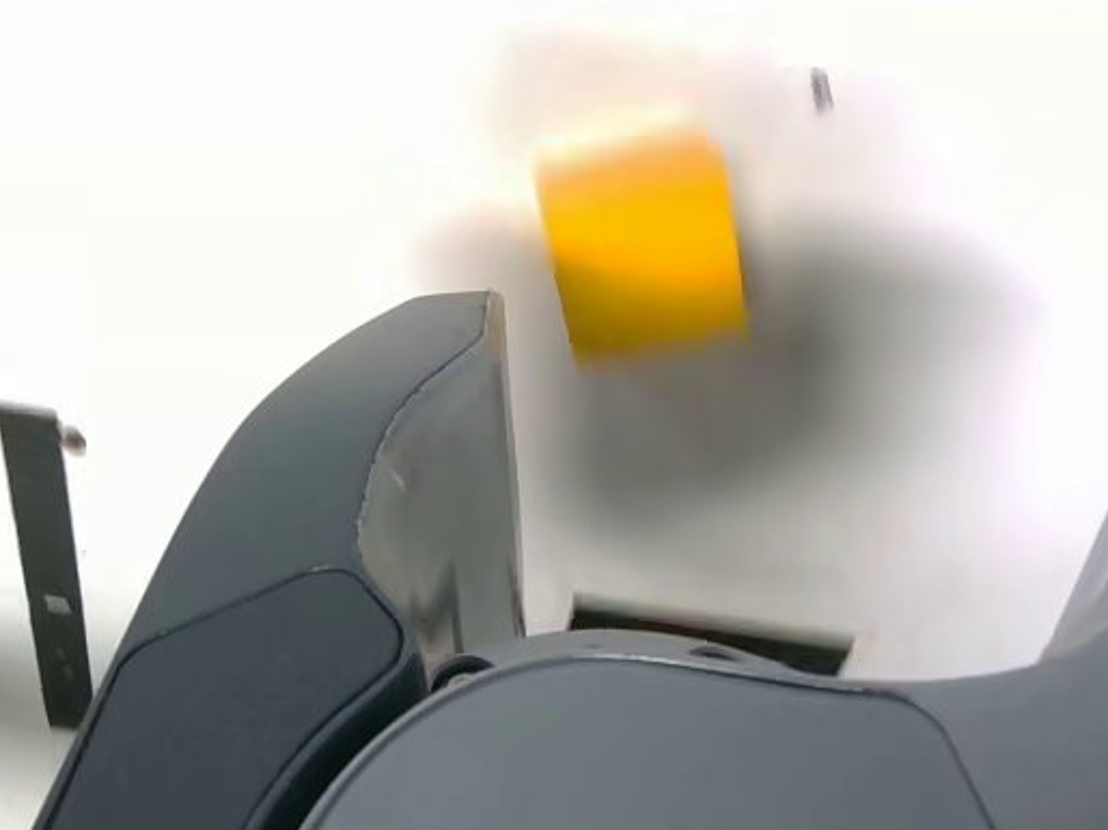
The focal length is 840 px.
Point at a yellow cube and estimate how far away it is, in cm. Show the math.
Location: (636, 205)
Edges: (550, 254), (733, 228)
Size in the image = sqrt((733 - 550)**2 + (254 - 228)**2) = 185 px
True size ~ 4.0 cm
Depth = focal length * true size / size in the image = 840 * 4.0 / 185 = 18.2 cm
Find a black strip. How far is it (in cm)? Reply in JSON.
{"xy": [33, 453], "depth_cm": 26.7}
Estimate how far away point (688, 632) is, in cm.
28.6
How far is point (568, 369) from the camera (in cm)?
24.2
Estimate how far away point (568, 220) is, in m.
0.186
